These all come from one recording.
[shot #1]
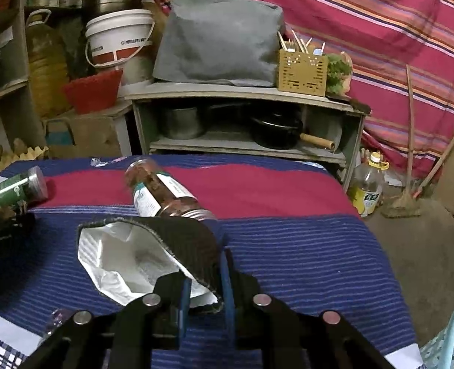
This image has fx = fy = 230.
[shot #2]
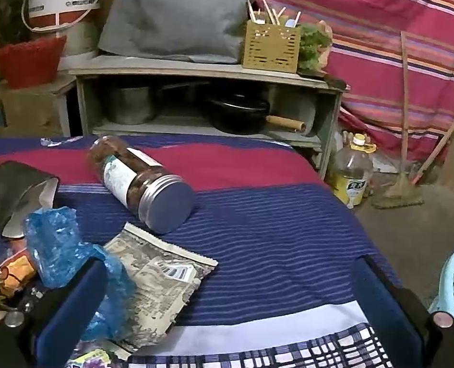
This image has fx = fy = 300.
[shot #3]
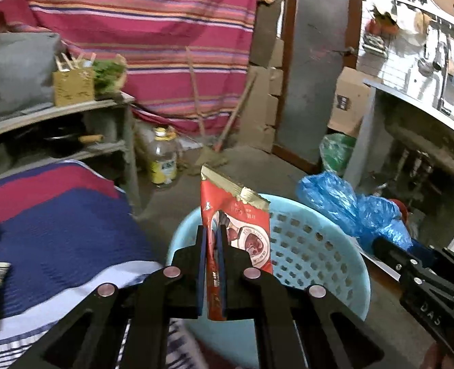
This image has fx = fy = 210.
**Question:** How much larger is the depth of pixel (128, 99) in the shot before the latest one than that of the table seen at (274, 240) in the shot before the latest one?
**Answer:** 557 millimeters

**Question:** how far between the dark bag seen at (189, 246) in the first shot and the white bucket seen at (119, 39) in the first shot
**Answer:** 912 millimeters

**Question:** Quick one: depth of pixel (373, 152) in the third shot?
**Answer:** 1070 millimeters

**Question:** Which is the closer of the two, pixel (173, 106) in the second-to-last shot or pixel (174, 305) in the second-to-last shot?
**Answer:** pixel (174, 305) in the second-to-last shot

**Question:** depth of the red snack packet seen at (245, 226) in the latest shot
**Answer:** 148 millimeters

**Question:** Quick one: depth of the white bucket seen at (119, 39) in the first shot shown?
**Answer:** 680 millimeters

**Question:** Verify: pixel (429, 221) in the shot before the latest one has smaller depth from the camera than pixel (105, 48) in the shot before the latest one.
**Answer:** no

